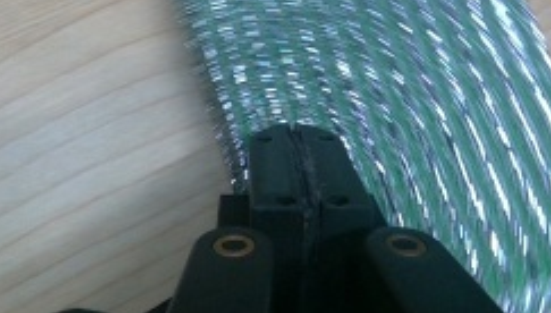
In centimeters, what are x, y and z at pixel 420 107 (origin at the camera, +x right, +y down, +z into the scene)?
(3.7, -1.3, 13.0)

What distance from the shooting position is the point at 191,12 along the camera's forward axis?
0.136 metres

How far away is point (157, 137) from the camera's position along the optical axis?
13.0cm

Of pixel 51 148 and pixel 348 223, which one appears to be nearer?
pixel 348 223

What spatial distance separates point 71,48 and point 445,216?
0.351 feet

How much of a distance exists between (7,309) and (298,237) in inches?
3.18

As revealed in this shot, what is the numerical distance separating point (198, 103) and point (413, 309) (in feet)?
0.287

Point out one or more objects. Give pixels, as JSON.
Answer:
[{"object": "green mesh sheet", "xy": [400, 71]}]

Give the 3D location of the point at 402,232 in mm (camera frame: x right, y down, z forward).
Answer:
(20, 12, 78)

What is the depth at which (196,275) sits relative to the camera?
0.219ft

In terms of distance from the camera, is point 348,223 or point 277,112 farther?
point 277,112

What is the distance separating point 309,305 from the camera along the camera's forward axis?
0.274 ft

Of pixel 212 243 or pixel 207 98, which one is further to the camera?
pixel 207 98

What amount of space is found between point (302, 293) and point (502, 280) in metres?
0.050

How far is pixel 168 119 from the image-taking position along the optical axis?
5.18 inches

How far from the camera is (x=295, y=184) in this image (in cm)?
8.8

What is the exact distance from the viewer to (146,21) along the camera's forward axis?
0.138m

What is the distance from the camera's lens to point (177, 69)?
0.135m
